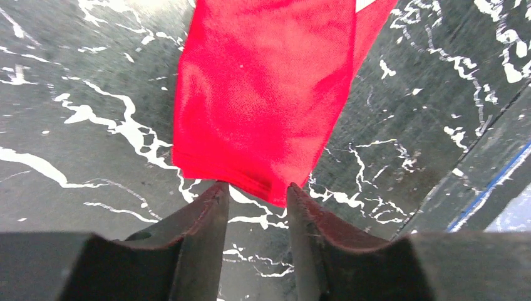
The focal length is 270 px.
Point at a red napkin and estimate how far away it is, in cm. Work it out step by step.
Pixel: (270, 65)
Opposite edges: (182, 54), (344, 105)
Size in pixels = sqrt((344 - 182)^2 + (105 - 54)^2) = 170 px
Real size ≈ 9.3 cm
Depth = focal length * real size / size in pixels = 270 * 9.3 / 170 = 14.8 cm
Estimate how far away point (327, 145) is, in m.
0.194
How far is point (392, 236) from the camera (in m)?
0.264
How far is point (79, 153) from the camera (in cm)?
14.6
